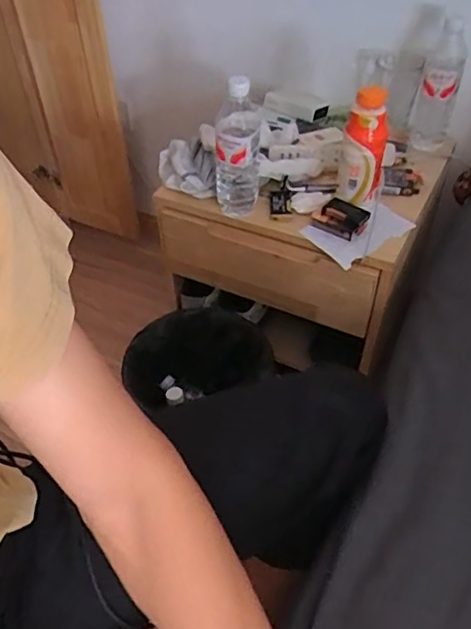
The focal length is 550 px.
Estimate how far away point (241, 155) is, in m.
0.85
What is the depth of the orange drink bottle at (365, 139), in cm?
84.4
